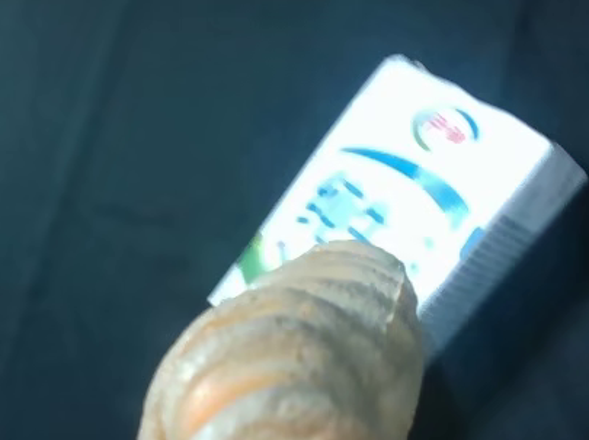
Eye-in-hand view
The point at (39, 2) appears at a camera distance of 0.47 meters.
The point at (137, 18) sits 0.43 meters from the camera.
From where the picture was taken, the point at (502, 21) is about 0.33 meters away.
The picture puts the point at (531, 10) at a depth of 0.32 meters.
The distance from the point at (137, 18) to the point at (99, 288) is 0.13 meters.
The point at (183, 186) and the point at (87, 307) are 0.07 meters apart.
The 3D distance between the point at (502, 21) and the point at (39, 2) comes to 0.26 meters.
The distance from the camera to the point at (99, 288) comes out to 0.40 meters.
